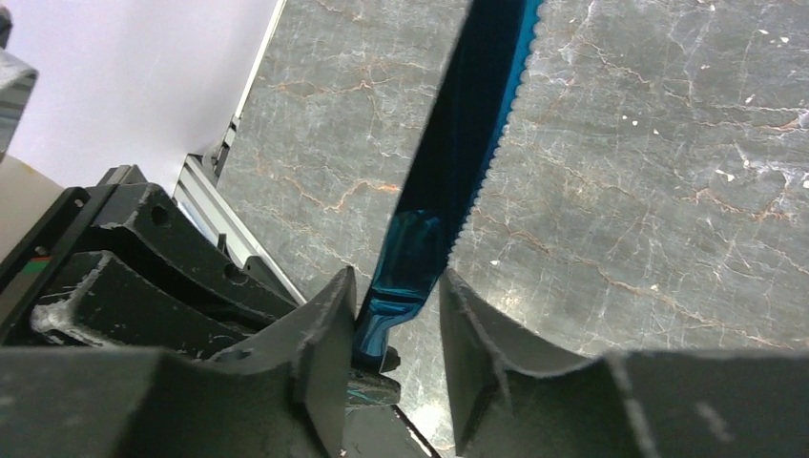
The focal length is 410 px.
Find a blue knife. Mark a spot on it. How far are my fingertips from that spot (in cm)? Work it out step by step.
Where the fingertips would meet: pixel (398, 276), depth ≈ 15.0 cm
Blue knife: pixel (467, 119), depth ≈ 8.7 cm
Forward = object depth - fingertip depth = 8.7 - 15.0 = -6.3 cm
Right of the fingertips ≈ 1.5 cm
Down from the fingertips ≈ -4.0 cm
Total distance = sqrt(forward^2 + right^2 + down^2) = sqrt((-6.3)^2 + 1.5^2 + (-4.0)^2) = 7.6 cm
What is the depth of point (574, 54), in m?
0.281
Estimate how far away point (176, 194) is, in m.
0.605
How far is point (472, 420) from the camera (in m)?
0.083
